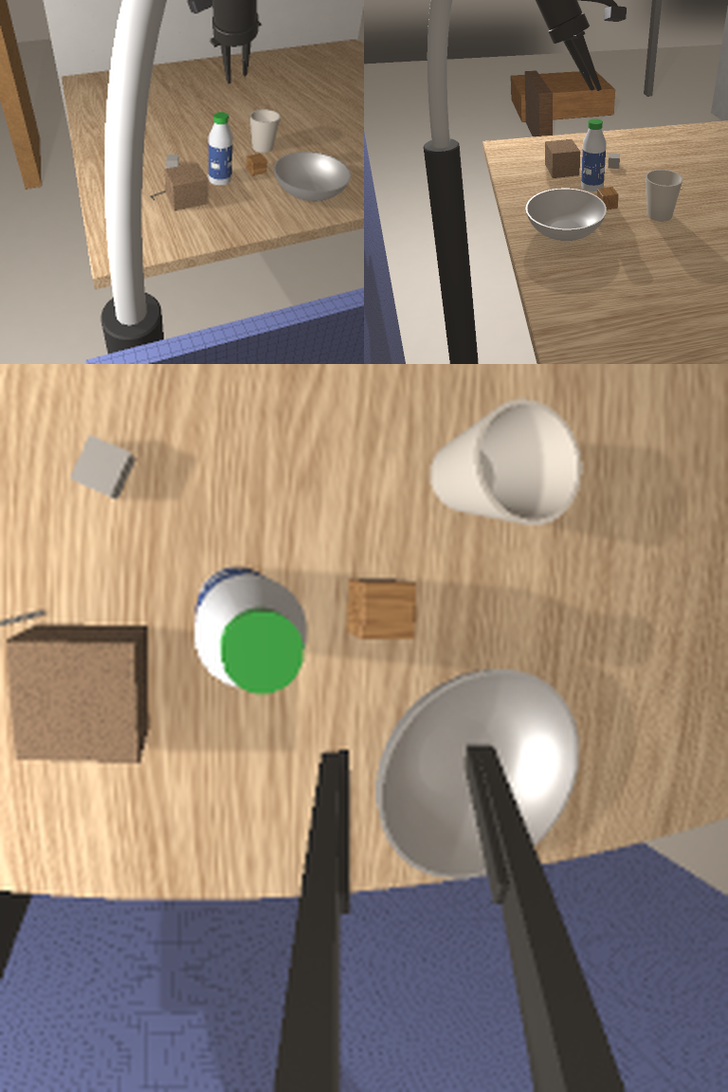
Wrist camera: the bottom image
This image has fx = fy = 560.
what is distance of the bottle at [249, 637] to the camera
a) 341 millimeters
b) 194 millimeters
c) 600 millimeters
b
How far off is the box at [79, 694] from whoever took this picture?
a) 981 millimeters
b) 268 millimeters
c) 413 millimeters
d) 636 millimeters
b
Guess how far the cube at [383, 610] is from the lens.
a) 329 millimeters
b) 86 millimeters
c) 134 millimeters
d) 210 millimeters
a
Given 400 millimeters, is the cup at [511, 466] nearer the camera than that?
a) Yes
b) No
a
